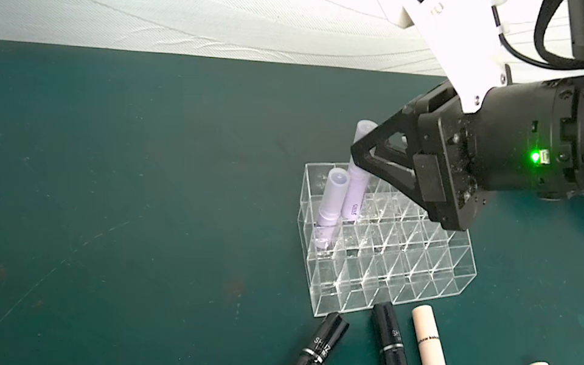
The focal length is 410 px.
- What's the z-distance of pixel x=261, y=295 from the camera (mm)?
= 347
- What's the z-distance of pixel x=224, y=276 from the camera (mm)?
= 356
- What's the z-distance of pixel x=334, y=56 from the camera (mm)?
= 563
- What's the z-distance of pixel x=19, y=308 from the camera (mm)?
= 329
